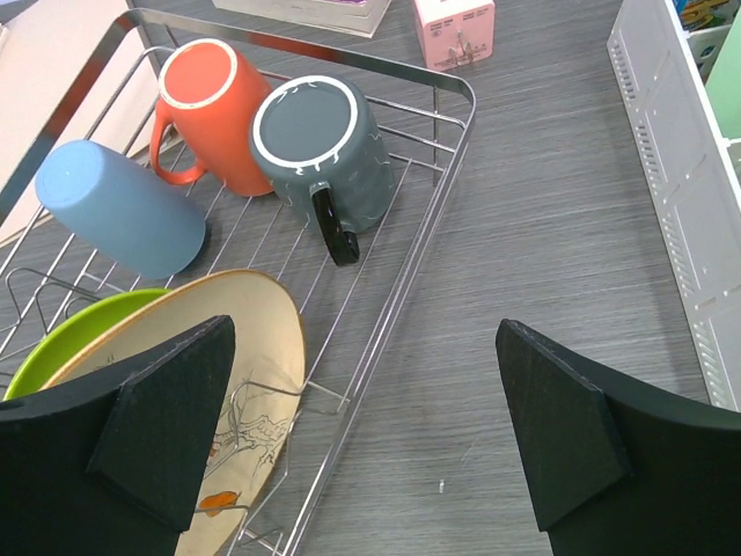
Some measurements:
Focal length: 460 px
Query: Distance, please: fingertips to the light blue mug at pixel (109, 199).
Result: About 23.3 cm from the light blue mug at pixel (109, 199).
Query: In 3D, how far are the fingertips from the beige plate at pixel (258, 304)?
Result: Roughly 12.8 cm.
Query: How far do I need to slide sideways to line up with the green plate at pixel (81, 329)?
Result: Roughly 16.0 cm left.
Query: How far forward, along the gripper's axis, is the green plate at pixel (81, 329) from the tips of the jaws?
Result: 5.6 cm forward.
